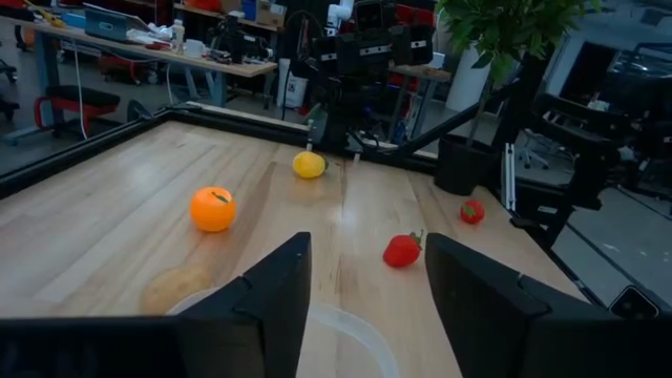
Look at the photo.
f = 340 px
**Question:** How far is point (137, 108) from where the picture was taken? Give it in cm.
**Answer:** roughly 68.3 centimeters

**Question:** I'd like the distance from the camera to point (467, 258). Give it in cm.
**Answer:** roughly 8.4 centimeters

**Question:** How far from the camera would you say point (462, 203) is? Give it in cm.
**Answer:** roughly 67.4 centimeters

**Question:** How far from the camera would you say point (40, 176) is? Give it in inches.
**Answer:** roughly 16.9 inches

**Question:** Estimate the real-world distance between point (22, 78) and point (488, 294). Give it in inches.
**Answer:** roughly 148.9 inches

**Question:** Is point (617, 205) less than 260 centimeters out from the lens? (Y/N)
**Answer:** N

